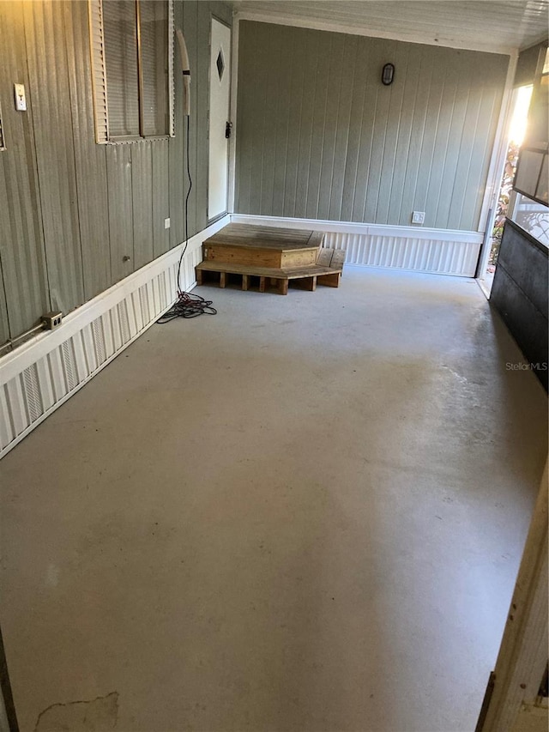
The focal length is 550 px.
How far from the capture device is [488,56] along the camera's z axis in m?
5.94

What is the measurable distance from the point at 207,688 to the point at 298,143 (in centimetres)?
599

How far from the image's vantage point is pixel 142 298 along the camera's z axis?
4.31 meters

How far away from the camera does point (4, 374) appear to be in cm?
261

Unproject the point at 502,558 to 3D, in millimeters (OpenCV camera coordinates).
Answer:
(933, 787, 2244)

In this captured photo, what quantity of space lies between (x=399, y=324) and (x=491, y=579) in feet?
10.2

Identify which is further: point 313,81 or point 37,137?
point 313,81

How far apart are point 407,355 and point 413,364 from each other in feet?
0.56

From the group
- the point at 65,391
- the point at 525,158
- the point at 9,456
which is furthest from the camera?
the point at 525,158

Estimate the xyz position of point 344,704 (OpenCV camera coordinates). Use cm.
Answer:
(21, 101, 163)

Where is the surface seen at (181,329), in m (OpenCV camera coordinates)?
(-0.76, -0.29, 4.47)

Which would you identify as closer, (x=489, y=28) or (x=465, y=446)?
(x=465, y=446)

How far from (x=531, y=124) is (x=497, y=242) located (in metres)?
2.47

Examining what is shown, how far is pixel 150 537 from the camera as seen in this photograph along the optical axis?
2.23 m

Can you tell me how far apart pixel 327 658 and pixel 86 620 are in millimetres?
811

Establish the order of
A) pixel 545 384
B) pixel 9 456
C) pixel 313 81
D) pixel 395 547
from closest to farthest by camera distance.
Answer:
pixel 395 547
pixel 9 456
pixel 545 384
pixel 313 81

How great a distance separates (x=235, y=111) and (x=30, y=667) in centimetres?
606

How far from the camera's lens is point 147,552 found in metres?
2.15

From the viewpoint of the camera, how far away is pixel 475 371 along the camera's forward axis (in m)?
4.08

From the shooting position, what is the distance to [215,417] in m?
3.17

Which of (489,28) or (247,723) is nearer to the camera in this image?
(247,723)

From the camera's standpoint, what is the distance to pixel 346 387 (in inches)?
145

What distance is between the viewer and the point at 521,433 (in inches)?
128
